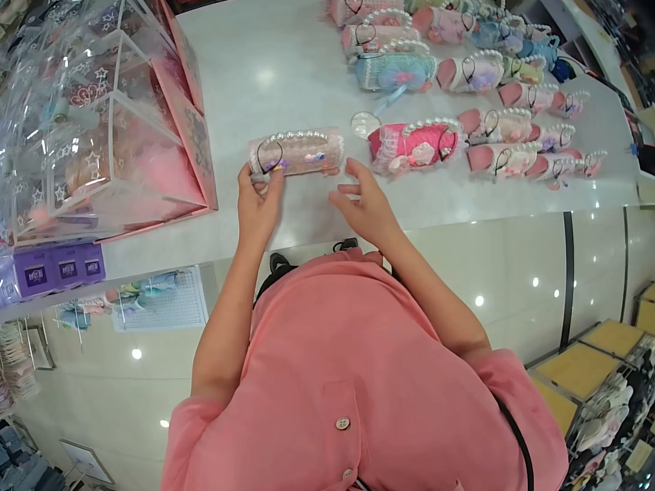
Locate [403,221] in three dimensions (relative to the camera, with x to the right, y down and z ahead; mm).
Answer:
(153, -49, 533)

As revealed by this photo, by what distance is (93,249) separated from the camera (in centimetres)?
42.8

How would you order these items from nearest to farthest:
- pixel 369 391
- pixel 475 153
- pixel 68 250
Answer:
1. pixel 369 391
2. pixel 68 250
3. pixel 475 153

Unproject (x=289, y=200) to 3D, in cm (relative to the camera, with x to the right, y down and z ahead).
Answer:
(-6.9, -8.4, 49.9)

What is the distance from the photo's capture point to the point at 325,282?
361 mm

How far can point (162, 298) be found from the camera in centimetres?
102.1

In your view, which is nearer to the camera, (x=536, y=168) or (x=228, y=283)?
(x=228, y=283)

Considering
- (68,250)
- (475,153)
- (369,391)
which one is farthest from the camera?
(475,153)

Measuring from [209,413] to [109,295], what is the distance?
789 millimetres

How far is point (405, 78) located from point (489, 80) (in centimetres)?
22.4

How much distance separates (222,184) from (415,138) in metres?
0.353

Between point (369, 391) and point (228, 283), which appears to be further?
point (228, 283)

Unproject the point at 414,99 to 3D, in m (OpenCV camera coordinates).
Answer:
(0.197, -0.323, 0.521)

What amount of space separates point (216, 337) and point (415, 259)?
313mm

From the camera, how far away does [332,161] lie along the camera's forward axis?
437mm

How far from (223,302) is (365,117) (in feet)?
1.449

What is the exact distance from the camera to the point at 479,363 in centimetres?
28.2

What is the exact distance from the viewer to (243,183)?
1.362 ft

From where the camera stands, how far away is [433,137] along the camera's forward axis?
1.295 ft

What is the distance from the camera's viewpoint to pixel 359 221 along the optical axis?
39.4 cm

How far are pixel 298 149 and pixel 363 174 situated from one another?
0.350 feet

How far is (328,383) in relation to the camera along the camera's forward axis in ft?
0.730
